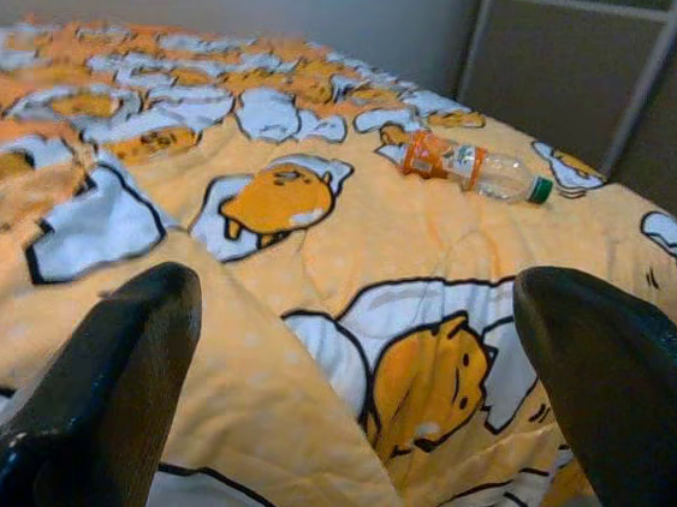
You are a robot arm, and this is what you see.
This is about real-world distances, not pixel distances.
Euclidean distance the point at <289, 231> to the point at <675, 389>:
42.0 cm
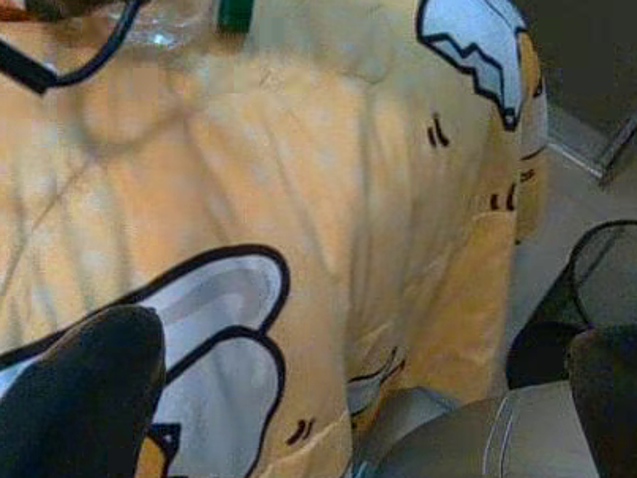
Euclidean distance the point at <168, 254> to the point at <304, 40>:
15.9 cm
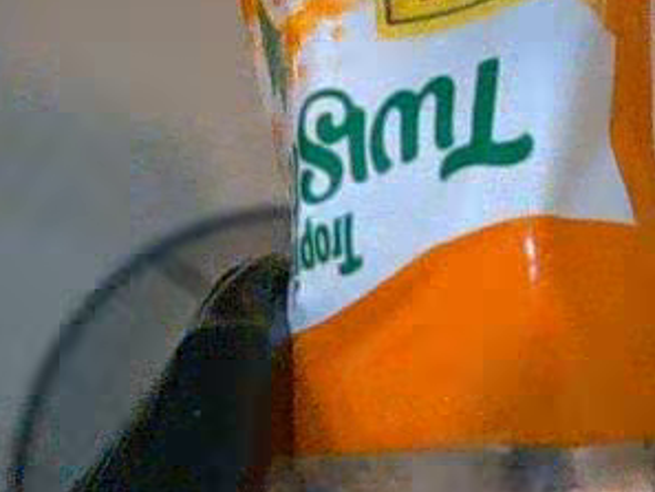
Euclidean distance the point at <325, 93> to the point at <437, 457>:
3.2 cm
